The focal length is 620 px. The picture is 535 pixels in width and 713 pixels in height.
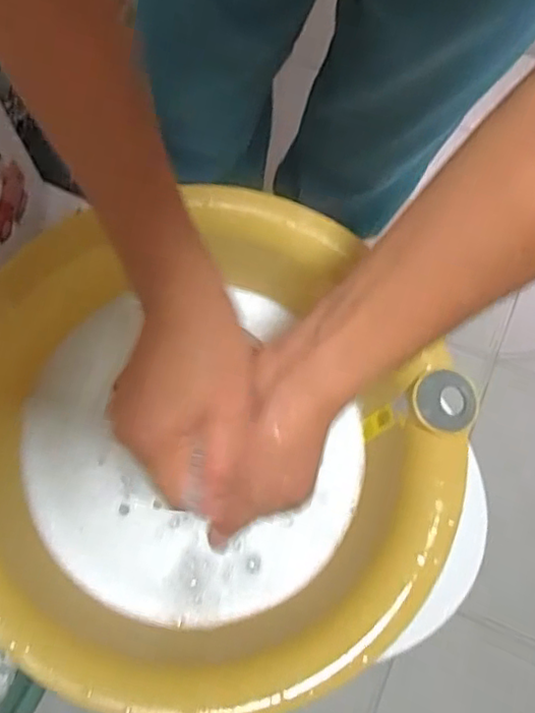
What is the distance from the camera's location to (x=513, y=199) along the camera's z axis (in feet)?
0.858

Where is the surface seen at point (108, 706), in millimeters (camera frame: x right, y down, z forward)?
(-100, 220, 384)

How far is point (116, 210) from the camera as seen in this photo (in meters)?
0.289

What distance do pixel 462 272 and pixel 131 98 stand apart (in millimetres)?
172

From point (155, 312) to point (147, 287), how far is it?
0.013m

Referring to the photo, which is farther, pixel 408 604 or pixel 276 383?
pixel 408 604

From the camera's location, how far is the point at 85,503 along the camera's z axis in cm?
49.6

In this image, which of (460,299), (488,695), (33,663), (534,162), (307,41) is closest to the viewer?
(534,162)

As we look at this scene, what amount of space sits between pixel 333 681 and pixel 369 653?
0.100 ft

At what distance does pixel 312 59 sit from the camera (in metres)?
0.627

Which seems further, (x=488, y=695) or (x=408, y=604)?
(x=488, y=695)

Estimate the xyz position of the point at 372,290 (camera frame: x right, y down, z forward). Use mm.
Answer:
(49, -31, 290)

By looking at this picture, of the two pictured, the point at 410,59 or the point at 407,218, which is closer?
the point at 407,218

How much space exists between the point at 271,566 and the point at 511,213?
1.110 feet

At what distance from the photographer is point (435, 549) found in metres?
0.435

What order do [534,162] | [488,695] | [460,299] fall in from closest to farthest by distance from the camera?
[534,162]
[460,299]
[488,695]

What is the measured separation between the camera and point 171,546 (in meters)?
0.492

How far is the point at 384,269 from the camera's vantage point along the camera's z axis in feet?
0.944

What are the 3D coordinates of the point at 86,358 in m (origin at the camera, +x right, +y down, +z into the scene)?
(-0.154, 0.002, 0.516)

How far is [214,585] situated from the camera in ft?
1.597

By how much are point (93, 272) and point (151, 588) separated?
25.5 cm

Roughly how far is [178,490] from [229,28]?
364mm

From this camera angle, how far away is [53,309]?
0.474 metres
